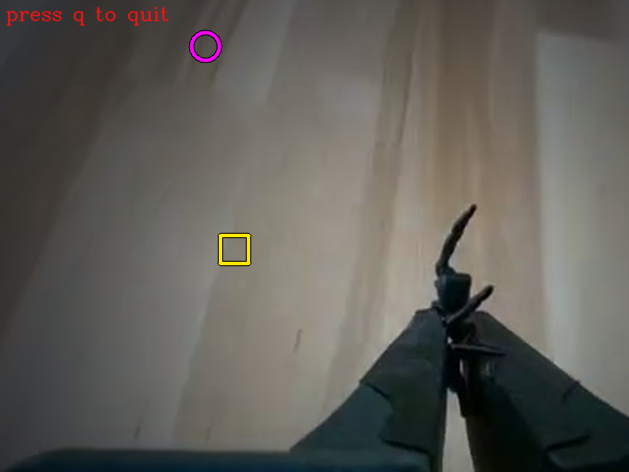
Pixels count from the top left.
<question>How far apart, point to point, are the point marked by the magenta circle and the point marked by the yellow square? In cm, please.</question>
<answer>7.7</answer>
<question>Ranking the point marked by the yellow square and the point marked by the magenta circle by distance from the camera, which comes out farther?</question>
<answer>point marked by the magenta circle</answer>
